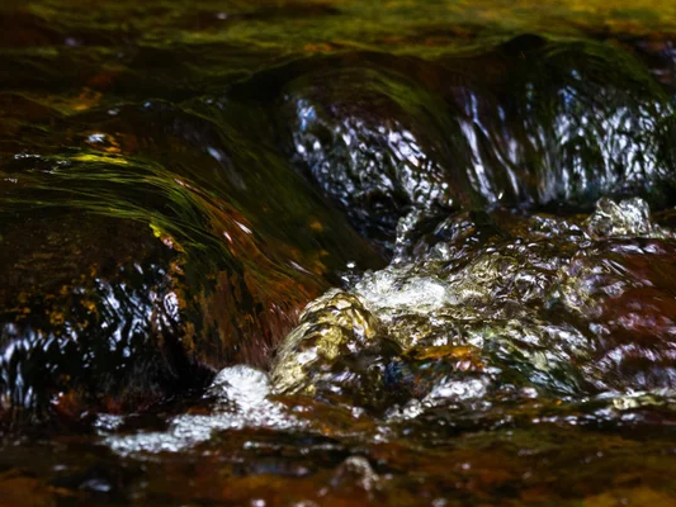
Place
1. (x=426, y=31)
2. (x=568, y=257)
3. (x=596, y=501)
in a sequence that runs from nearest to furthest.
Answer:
(x=596, y=501) → (x=568, y=257) → (x=426, y=31)

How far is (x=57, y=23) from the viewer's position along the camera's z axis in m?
5.94

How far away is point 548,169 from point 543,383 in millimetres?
2934

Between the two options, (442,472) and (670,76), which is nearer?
(442,472)

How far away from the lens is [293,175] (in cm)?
438

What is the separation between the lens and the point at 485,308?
3.24 m

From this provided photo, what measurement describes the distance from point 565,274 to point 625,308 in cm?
31

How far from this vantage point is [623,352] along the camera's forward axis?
292 centimetres

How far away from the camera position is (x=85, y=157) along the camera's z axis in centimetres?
325

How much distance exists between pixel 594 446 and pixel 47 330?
142 centimetres

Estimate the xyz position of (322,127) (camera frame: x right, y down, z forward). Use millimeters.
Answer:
(-82, -677, 4602)

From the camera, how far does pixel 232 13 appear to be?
688 centimetres

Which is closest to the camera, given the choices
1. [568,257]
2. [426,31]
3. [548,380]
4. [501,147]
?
[548,380]

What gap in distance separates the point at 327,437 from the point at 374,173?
2.57 m

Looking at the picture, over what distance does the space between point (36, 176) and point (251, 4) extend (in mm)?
4672

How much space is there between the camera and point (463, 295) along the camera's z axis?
3.38 metres

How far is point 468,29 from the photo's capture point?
661cm

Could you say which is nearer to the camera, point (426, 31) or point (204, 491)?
point (204, 491)

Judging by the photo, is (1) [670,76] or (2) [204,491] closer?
(2) [204,491]

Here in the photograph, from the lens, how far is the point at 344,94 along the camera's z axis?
4.73 meters

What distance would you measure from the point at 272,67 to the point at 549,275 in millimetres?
2563

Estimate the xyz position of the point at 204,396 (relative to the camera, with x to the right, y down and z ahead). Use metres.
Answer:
(-0.38, 0.40, 2.42)

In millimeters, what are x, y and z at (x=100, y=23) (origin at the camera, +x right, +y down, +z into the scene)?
(-1717, -1667, 6212)
